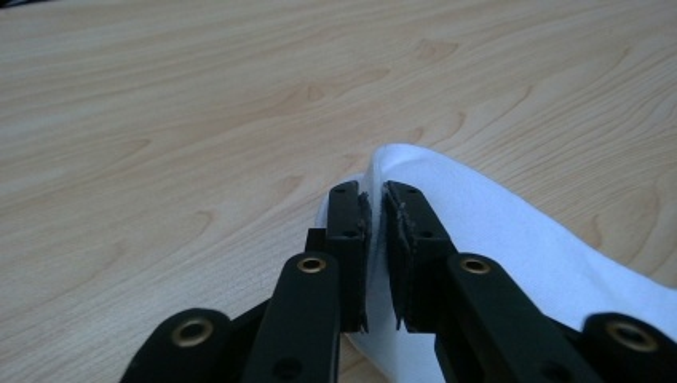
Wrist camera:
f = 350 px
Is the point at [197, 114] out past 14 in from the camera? No.
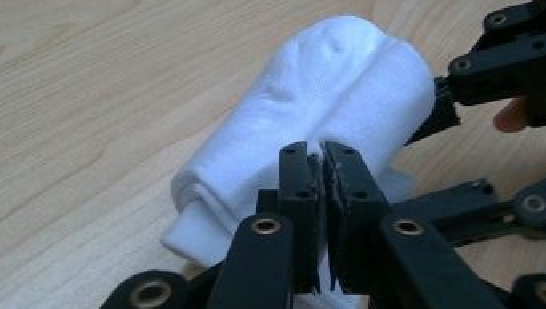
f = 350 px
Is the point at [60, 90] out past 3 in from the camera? Yes.
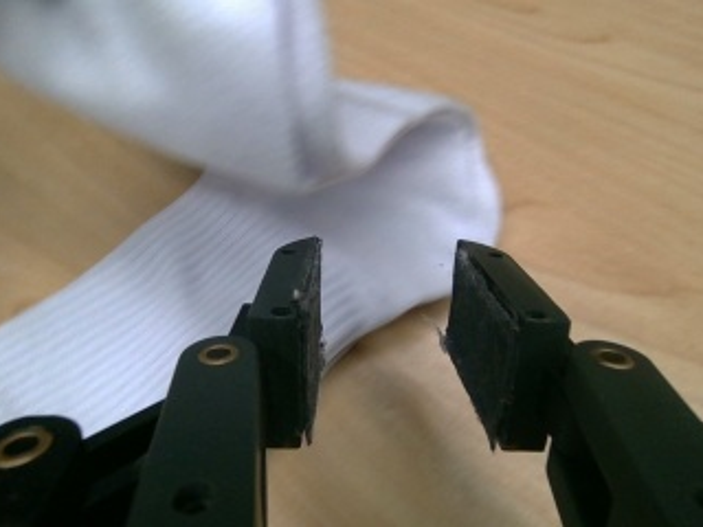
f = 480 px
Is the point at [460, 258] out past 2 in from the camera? Yes.
